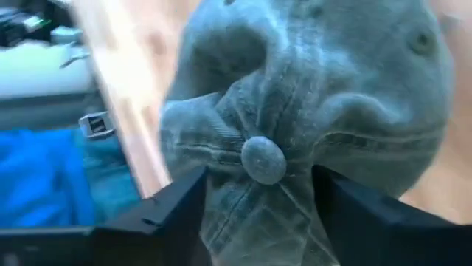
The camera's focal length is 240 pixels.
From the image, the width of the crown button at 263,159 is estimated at 2 cm.
